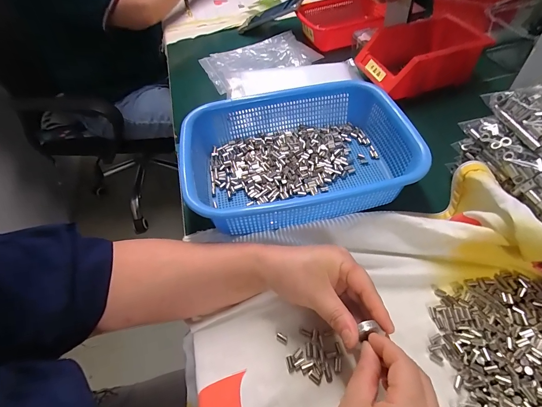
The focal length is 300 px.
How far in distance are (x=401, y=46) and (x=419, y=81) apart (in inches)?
3.49

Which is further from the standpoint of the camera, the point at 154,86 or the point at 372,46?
the point at 154,86

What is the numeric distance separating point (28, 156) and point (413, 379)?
4.358 feet

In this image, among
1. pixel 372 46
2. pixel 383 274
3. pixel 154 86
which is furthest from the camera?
pixel 154 86

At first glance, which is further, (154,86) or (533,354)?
(154,86)

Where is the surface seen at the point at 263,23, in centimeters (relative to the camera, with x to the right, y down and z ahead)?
(-1.9, -44.7, 72.5)

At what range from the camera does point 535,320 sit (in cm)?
27.9

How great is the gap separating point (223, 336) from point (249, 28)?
0.704 m

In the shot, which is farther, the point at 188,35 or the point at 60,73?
the point at 60,73

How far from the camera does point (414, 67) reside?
447mm

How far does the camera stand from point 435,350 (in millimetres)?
280

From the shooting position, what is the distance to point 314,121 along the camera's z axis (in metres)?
0.465

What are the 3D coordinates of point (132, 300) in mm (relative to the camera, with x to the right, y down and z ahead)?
(-133, 93, 293)

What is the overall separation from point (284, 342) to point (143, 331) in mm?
385

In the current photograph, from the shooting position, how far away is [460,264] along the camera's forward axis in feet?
1.062

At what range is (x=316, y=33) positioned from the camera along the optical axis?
61.8cm

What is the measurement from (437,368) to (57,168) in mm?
1313

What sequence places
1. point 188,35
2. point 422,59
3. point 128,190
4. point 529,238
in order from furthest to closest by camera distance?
point 128,190 > point 188,35 > point 422,59 > point 529,238

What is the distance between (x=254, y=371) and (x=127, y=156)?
1.310m

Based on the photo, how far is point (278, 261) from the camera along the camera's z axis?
28.1cm

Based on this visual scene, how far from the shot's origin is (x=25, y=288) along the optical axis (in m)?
0.218

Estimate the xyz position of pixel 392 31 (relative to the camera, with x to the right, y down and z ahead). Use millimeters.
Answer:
(214, -305, 508)

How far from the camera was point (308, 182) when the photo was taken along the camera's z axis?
40.8 cm
